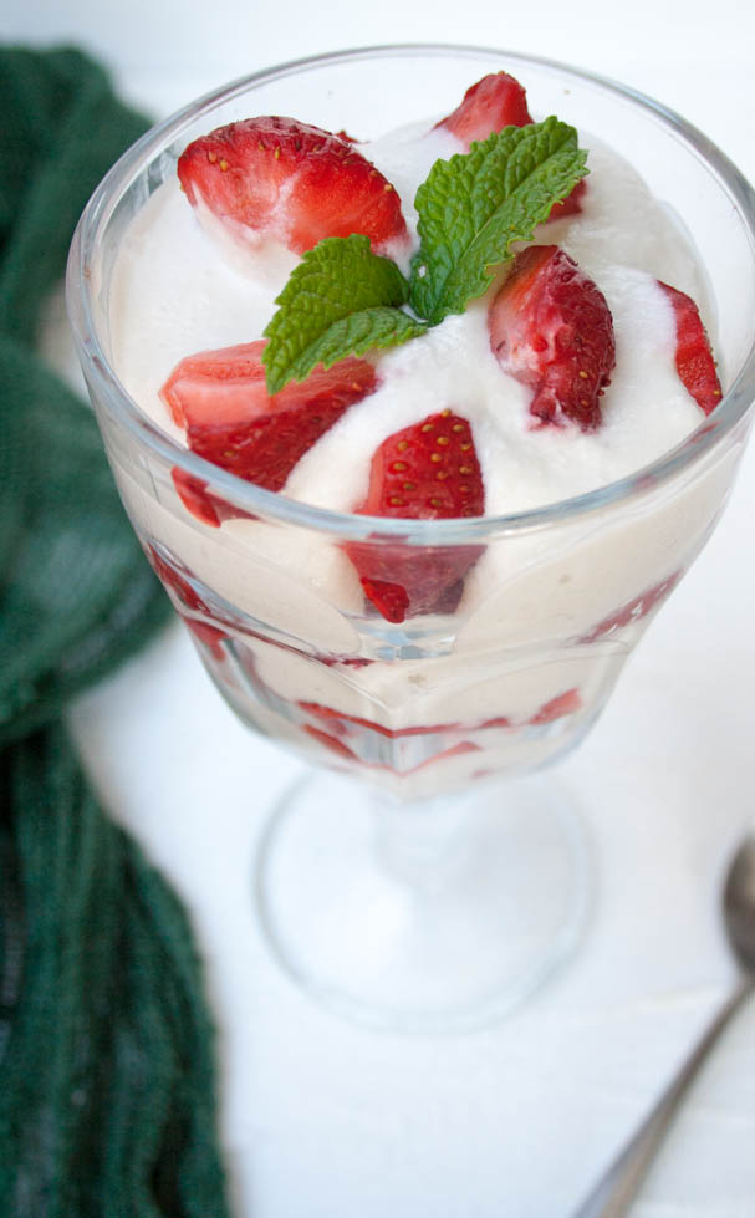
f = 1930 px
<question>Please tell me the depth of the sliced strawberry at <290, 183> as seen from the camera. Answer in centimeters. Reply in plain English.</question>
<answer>From where the picture was taken, the sliced strawberry at <290, 183> is about 25.8 centimetres away.</answer>
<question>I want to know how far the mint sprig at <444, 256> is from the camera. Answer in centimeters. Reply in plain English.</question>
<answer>The camera's distance to the mint sprig at <444, 256> comes out to 25.9 centimetres.</answer>
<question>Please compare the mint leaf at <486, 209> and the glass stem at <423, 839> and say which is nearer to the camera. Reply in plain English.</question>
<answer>Of the mint leaf at <486, 209> and the glass stem at <423, 839>, the shallower in depth is the mint leaf.</answer>
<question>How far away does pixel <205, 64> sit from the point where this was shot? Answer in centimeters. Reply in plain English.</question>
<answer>The z-distance from the camera to pixel <205, 64> is 48.8 centimetres.</answer>
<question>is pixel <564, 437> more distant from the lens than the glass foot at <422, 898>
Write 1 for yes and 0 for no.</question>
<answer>0</answer>
